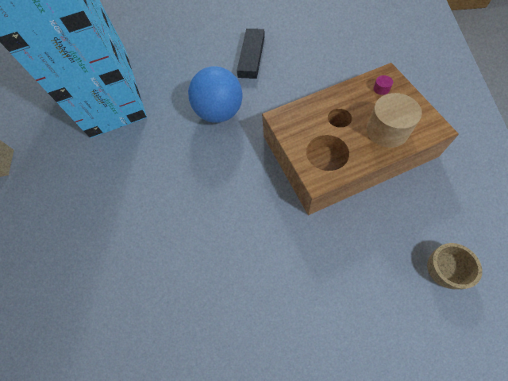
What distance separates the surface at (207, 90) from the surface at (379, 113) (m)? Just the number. 0.158
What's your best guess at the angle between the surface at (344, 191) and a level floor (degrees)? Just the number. 90
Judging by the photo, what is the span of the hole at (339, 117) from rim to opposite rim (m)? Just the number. 0.022
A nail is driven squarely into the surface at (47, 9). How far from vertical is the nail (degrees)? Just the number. 90
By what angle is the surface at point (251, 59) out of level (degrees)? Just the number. 0
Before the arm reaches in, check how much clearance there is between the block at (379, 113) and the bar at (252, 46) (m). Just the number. 0.081
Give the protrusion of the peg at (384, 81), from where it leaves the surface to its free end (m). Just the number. 0.010
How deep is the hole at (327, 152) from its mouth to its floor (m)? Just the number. 0.019
